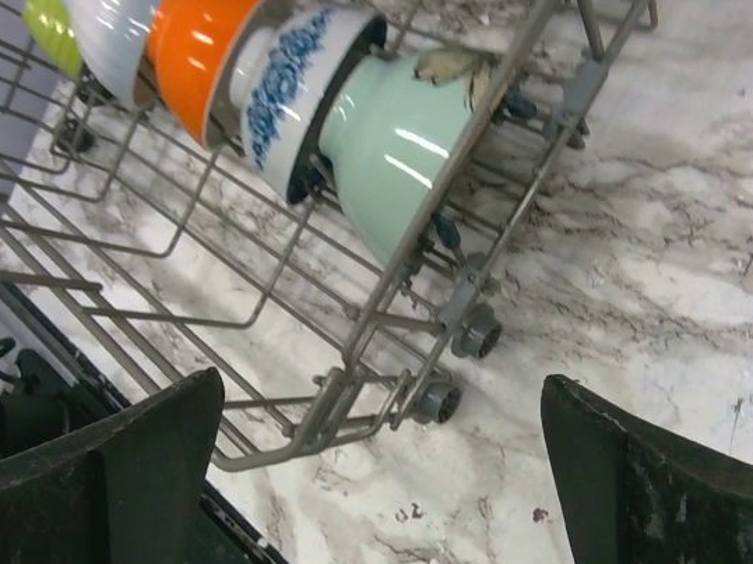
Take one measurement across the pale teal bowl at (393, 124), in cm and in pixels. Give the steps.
Real size ~ 8.2 cm
Edges: (345, 211), (436, 50)
Size in the image = sqrt((436 - 345)**2 + (211 - 50)**2) = 185 px
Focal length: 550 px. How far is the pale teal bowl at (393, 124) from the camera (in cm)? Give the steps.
Depth = focal length * real size / size in the image = 550 * 8.2 / 185 = 24.4 cm
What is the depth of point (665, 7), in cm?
31.5
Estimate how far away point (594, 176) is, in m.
0.32
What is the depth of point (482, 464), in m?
0.34
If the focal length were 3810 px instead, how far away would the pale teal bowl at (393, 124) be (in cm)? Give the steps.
Depth = focal length * real size / size in the image = 3810 * 8.2 / 185 = 168.9 cm
